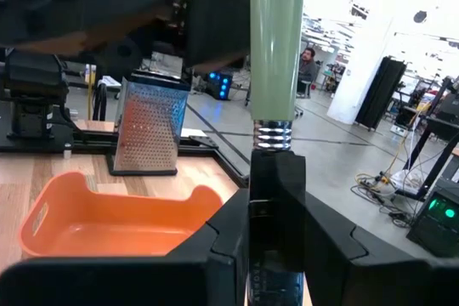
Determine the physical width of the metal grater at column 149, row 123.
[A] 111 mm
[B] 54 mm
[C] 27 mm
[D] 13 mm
[A] 111 mm
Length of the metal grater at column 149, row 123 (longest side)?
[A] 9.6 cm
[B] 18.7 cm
[B] 18.7 cm
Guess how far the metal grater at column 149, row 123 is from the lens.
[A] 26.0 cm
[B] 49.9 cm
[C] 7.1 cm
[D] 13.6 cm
[B] 49.9 cm
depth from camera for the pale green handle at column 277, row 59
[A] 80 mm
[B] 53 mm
[A] 80 mm
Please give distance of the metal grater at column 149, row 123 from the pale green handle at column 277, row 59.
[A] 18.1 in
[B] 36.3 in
[A] 18.1 in
